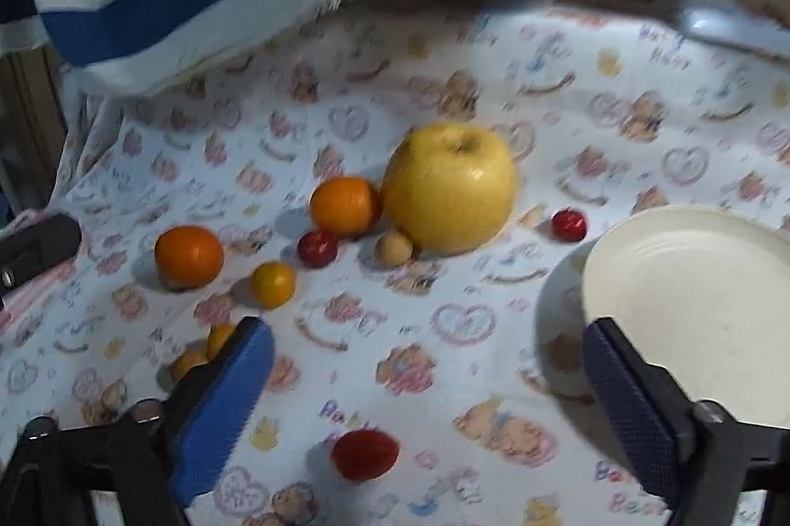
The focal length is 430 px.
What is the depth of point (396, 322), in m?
0.242
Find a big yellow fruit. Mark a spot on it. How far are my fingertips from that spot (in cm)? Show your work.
Where the fingertips would meet: at (432, 321), depth ≈ 12.9 cm
Big yellow fruit: at (449, 186), depth ≈ 25.4 cm
Forward = object depth - fingertip depth = 25.4 - 12.9 = 12.5 cm
Right of the fingertips ≈ 1.1 cm
Down from the fingertips ≈ -4.5 cm
Distance = √(forward² + right² + down²) = √(12.5² + 1.1² + (-4.5)²) = 13.3 cm
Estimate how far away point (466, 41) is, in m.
0.281
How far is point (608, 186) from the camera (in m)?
0.303
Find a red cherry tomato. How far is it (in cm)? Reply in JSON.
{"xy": [567, 224], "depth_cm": 28.7}
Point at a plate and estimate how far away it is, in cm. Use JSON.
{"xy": [716, 298], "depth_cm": 22.3}
